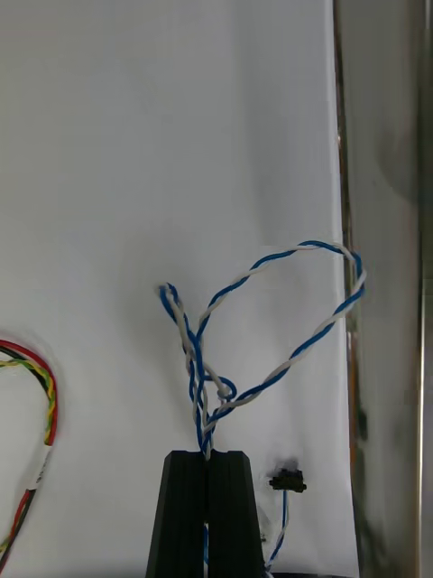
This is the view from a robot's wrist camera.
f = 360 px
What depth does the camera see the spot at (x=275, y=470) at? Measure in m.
0.149 m
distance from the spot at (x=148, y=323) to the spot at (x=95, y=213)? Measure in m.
0.042 m
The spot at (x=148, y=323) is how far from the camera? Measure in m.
0.127 m
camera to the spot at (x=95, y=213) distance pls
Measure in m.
0.115 m
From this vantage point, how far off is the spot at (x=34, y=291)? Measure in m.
0.124 m
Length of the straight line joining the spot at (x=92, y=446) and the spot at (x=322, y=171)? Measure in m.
0.136 m
